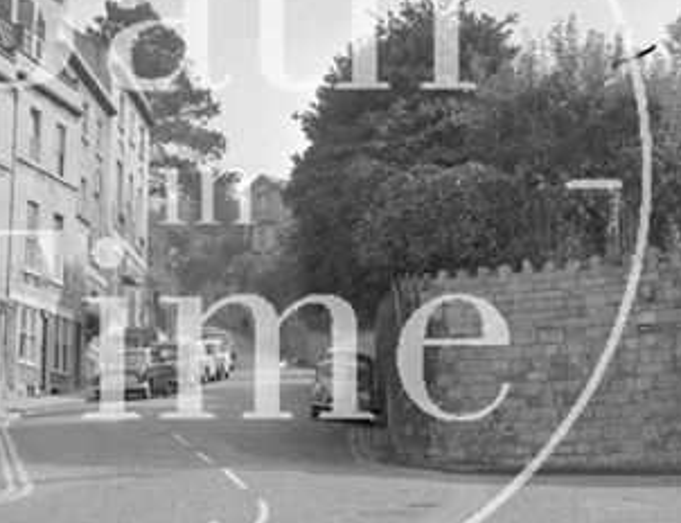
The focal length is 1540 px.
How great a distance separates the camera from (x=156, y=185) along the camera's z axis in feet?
242

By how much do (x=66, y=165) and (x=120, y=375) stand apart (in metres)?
9.17

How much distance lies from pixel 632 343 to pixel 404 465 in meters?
4.21

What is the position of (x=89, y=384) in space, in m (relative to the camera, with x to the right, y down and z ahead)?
(-8.26, 4.05, 50.38)

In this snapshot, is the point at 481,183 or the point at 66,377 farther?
the point at 66,377

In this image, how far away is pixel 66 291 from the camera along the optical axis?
1970 inches

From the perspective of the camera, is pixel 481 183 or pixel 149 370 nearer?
pixel 481 183

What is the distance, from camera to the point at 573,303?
85.6 ft

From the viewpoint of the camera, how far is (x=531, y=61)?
31.4 m

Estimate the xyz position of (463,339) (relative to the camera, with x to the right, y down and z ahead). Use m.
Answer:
(2.15, 1.37, 27.48)

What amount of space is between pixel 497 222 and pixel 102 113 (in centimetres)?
3020

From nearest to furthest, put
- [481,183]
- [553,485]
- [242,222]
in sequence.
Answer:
[553,485] → [481,183] → [242,222]

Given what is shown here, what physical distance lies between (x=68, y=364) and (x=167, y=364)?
22.1ft

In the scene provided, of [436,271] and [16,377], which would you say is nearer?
[436,271]

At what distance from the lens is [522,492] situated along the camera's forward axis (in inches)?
748

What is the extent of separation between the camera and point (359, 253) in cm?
3099

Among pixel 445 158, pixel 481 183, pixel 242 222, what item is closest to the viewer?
pixel 481 183

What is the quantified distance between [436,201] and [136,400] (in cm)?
1583

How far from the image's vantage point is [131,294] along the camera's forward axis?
62449 mm

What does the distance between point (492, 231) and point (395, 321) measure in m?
2.88

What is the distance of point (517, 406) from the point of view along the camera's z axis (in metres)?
26.4

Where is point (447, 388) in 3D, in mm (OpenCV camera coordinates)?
(1860, 2225, 27314)

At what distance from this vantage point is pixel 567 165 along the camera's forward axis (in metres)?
28.9
